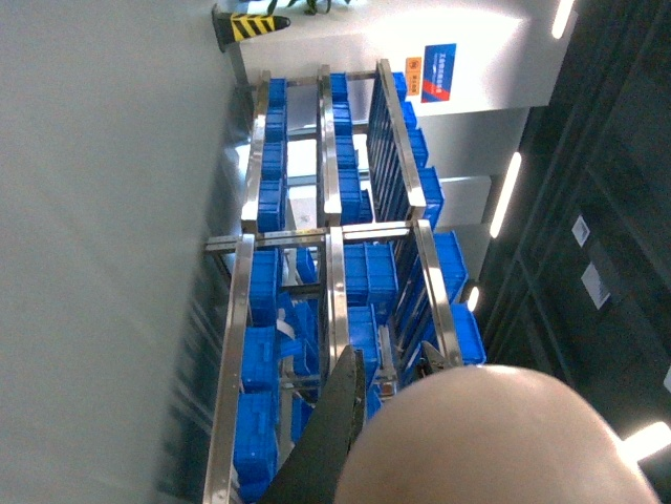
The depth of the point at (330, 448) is 7.6 centimetres.
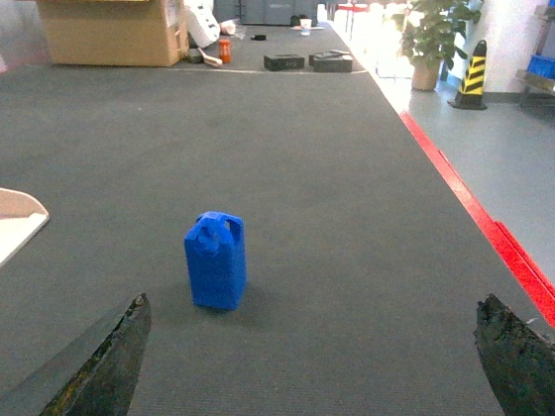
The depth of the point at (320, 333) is 36.6 centimetres.
